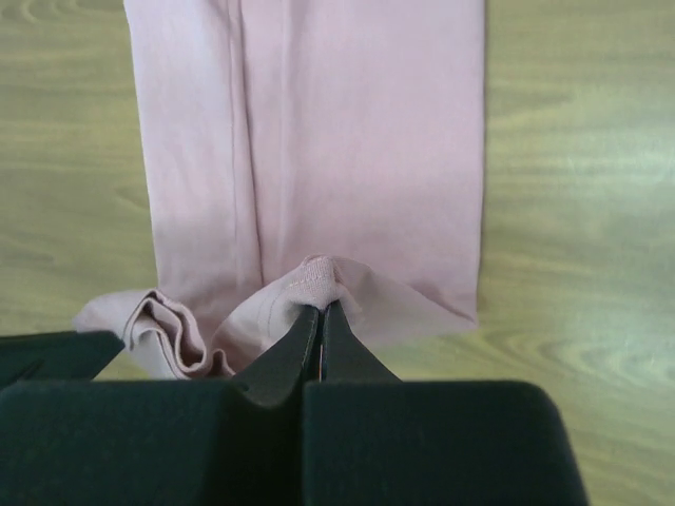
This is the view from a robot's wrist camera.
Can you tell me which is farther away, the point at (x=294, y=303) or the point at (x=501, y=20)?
The point at (x=501, y=20)

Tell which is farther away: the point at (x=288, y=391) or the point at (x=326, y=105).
The point at (x=326, y=105)

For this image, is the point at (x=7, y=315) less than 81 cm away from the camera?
Yes

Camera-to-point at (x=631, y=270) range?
21.1 cm

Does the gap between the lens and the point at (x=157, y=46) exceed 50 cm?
No

